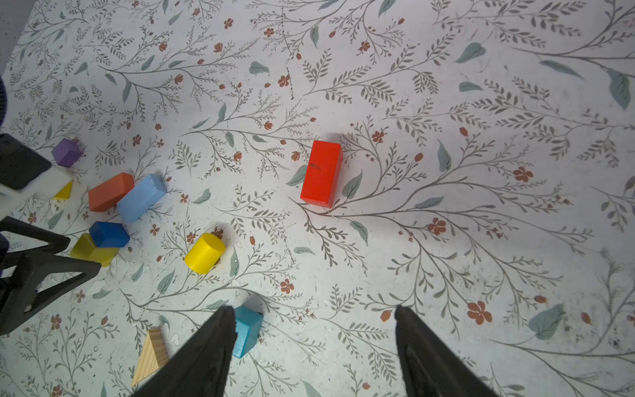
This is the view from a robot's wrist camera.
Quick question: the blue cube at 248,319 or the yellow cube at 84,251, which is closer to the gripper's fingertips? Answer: the blue cube
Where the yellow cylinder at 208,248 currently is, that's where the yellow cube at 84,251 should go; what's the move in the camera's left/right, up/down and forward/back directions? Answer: right: 0.17 meters, up: 0.01 meters, back: 0.04 meters
